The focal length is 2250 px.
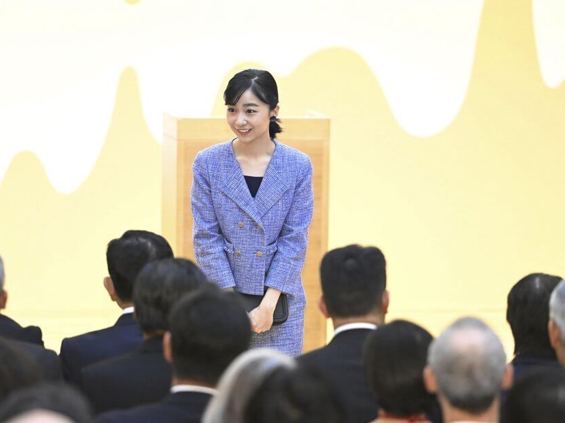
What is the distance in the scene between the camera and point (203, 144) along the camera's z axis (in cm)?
1035

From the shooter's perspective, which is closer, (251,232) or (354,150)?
(251,232)

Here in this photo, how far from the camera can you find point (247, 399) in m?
3.49

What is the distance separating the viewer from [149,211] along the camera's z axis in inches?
578

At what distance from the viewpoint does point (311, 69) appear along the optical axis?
14.9m

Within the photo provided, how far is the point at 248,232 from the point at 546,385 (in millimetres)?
4082

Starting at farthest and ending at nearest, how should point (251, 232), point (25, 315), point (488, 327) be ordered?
point (25, 315), point (251, 232), point (488, 327)

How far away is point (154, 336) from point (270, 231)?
7.93ft

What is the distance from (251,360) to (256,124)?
14.2 ft

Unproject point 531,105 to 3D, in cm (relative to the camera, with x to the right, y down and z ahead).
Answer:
(170, -72, 1537)

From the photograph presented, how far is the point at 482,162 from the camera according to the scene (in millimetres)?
15351

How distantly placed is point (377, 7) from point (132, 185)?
203cm

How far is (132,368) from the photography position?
5.53m

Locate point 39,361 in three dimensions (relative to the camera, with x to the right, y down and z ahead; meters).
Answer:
(-0.63, 0.39, 5.81)

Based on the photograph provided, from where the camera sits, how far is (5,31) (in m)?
14.1

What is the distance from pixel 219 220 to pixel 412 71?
23.3 ft

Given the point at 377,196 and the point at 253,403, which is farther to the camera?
the point at 377,196

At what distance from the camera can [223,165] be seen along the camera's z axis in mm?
8093

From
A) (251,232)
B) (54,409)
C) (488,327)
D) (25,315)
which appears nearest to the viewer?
(54,409)

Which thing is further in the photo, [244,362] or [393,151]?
[393,151]

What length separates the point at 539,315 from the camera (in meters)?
6.16

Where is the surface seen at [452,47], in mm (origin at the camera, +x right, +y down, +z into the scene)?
(1143, -1104, 15154)

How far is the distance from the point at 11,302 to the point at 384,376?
33.1 ft
